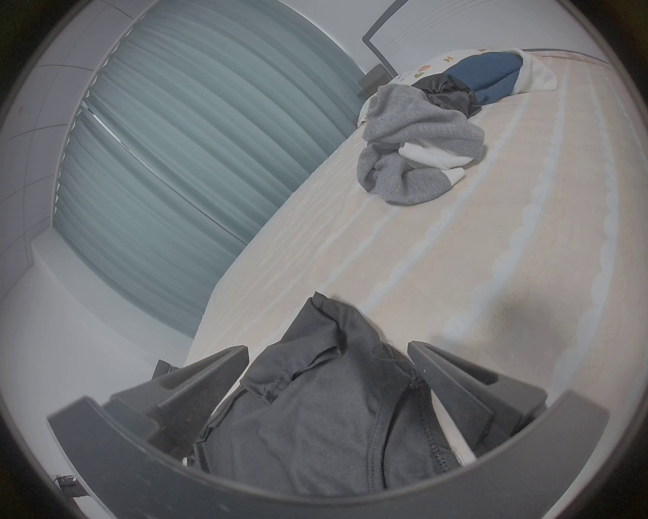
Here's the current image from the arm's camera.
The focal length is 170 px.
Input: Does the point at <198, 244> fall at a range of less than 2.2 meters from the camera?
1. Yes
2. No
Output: 1
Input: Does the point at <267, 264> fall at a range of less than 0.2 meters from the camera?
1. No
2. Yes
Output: 1
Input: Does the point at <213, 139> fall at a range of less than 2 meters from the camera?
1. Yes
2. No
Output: 1
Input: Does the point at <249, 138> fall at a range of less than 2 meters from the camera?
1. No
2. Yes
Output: 2
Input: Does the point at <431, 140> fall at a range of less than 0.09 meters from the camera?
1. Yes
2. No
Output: 2
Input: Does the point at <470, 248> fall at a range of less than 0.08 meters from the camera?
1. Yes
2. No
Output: 2
